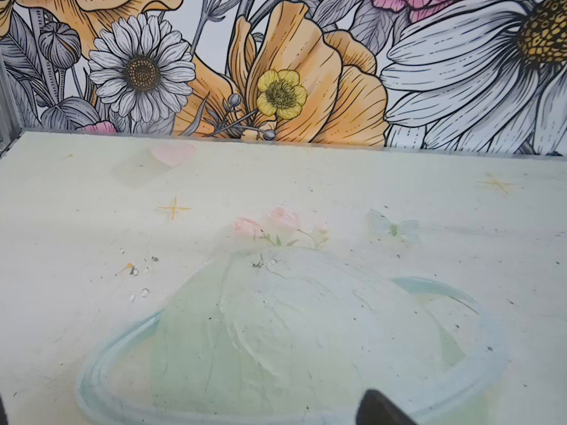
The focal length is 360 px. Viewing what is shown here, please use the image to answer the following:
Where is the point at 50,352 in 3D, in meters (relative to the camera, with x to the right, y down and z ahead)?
(-0.151, 0.086, 0.202)

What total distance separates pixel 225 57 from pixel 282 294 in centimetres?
26.9

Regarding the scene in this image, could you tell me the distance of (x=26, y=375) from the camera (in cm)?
18.8

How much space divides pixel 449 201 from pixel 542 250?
0.077 meters

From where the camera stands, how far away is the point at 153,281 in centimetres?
26.3

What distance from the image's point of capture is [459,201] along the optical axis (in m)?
0.411

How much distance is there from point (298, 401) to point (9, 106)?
45.7 cm

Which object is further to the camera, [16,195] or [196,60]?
[196,60]

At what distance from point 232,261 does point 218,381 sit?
98 mm

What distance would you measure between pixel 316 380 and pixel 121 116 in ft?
1.208

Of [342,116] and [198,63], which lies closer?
[198,63]

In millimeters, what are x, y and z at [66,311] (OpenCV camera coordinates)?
(-155, 67, 226)

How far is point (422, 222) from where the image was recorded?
1.237 feet

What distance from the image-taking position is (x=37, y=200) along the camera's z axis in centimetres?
30.3

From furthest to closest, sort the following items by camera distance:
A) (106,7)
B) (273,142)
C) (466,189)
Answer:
(273,142)
(466,189)
(106,7)

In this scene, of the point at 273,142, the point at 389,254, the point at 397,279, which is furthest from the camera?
the point at 273,142

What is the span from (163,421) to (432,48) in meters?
0.430

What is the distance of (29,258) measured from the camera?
0.253 meters

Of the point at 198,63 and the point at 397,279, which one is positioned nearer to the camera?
the point at 397,279

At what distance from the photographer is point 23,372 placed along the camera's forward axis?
0.189 meters

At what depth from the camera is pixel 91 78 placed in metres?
0.397

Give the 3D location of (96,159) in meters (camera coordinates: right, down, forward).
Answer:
(-0.208, -0.056, 0.362)

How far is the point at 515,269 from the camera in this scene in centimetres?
34.9
